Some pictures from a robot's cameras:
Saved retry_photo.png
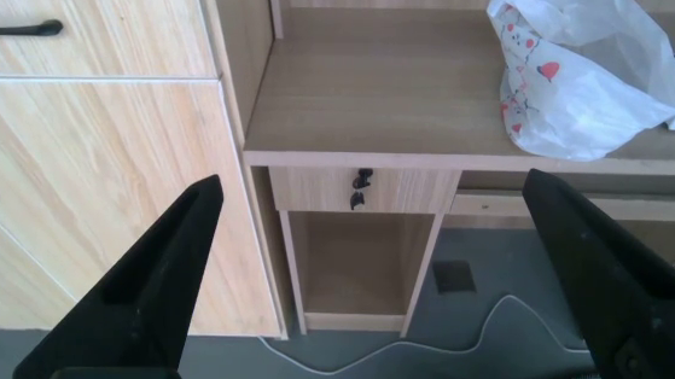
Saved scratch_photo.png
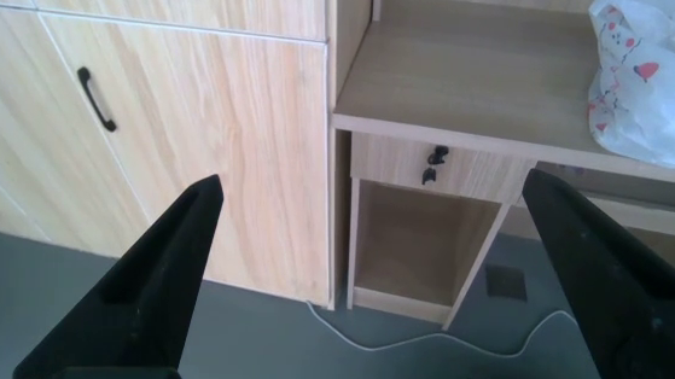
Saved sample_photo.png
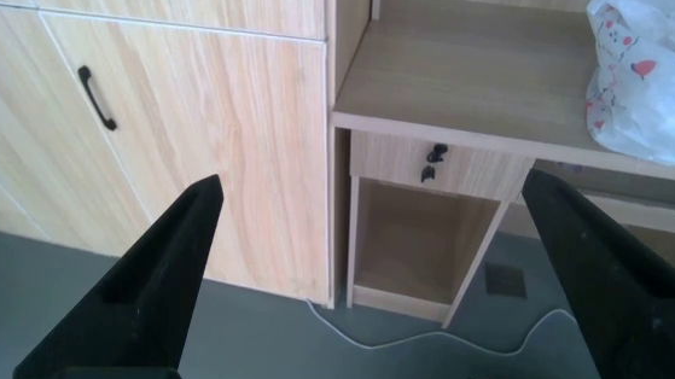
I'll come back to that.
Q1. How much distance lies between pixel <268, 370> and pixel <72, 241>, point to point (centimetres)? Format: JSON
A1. {"value_cm": 59.5}

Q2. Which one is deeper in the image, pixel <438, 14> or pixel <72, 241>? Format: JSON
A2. {"value": "pixel <72, 241>"}

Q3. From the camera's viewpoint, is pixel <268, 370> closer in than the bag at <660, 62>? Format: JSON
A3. {"value": false}

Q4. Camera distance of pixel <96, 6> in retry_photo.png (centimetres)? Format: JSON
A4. {"value_cm": 38.3}

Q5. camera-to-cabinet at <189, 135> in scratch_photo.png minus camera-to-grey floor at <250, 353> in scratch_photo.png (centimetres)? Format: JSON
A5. {"value_cm": -28.9}

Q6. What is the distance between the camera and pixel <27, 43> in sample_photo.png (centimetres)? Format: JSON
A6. {"value_cm": 59.1}

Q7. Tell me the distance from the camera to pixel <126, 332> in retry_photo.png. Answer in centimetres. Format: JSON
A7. {"value_cm": 7.6}

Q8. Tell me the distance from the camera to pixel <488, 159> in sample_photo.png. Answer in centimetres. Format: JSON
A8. {"value_cm": 57.7}

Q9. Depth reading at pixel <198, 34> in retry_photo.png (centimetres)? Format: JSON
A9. {"value_cm": 40.2}

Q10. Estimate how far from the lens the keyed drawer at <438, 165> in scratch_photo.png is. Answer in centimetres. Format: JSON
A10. {"value_cm": 59.6}

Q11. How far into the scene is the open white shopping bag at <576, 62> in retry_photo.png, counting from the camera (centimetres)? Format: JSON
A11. {"value_cm": 46.2}

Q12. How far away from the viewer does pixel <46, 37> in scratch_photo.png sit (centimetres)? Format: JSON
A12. {"value_cm": 56.8}

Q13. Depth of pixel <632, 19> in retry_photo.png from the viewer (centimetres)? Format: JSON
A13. {"value_cm": 54.6}

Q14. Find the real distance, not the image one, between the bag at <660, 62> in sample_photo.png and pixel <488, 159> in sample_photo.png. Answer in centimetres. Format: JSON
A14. {"value_cm": 21.6}

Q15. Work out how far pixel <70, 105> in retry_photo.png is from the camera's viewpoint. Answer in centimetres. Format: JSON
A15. {"value_cm": 46.0}

